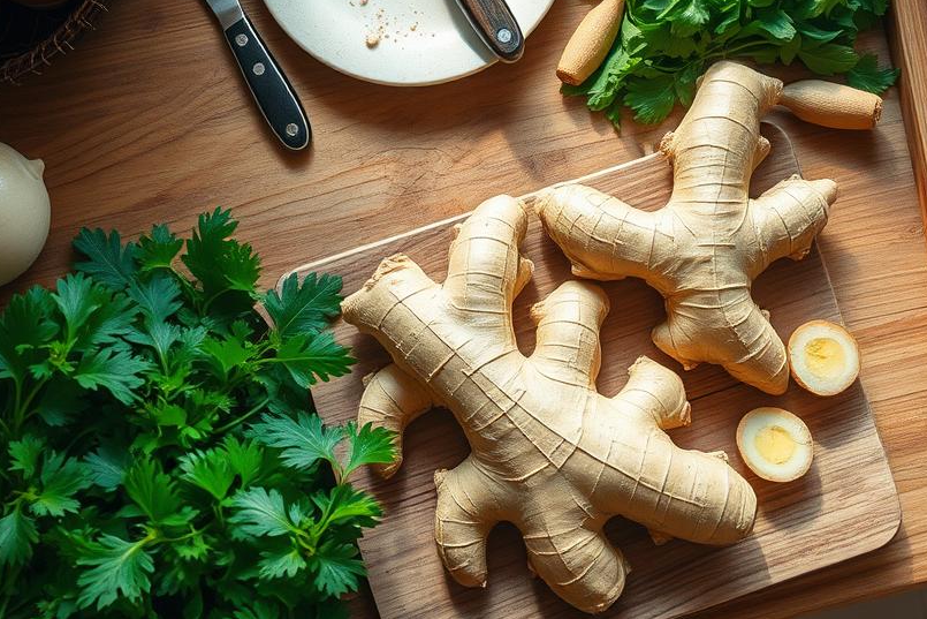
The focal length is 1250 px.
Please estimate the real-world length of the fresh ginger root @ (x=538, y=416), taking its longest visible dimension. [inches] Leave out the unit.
9.4
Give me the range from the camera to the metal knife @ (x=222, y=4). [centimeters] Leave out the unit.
76.7
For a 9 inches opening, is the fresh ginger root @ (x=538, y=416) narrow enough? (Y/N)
Y
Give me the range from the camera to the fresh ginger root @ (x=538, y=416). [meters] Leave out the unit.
0.690
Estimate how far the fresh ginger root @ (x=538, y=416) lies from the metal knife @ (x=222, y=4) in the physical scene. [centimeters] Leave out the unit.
31.8
